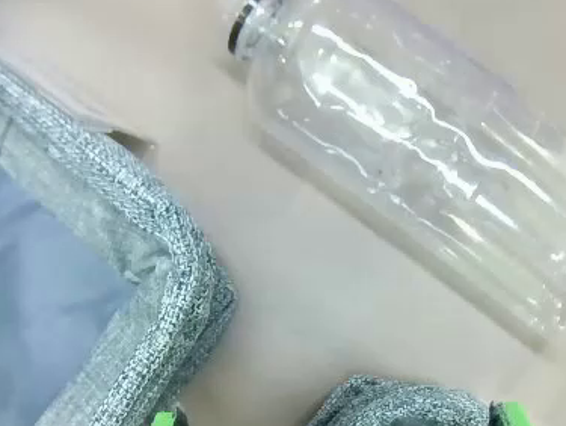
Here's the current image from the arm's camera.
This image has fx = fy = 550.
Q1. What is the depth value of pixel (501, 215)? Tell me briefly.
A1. Close to 21.9 cm.

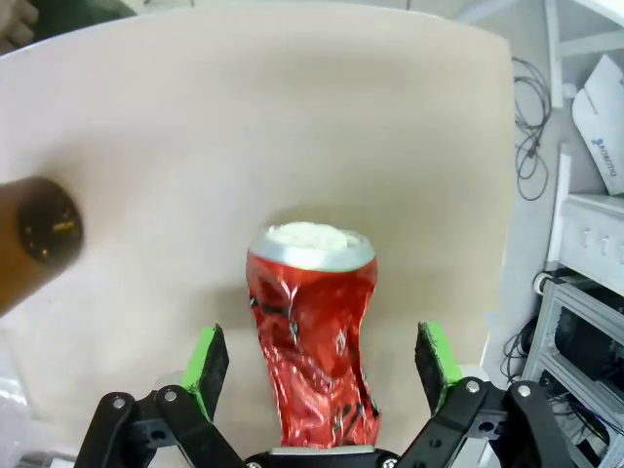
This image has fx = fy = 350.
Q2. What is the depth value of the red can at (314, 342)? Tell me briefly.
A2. Close to 13.7 cm.

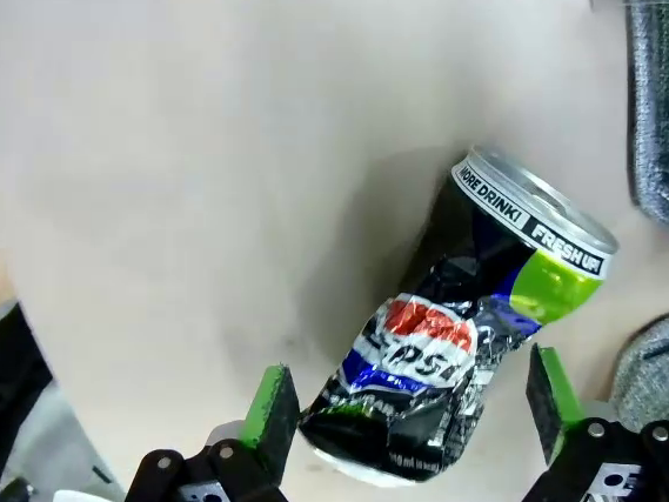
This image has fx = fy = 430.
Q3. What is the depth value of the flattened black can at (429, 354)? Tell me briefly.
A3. Close to 12.3 cm.

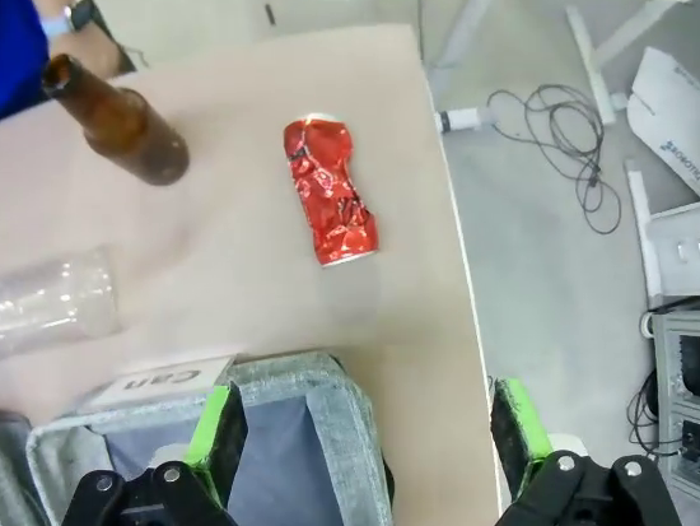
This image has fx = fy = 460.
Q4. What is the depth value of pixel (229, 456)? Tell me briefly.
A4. Close to 11.3 cm.

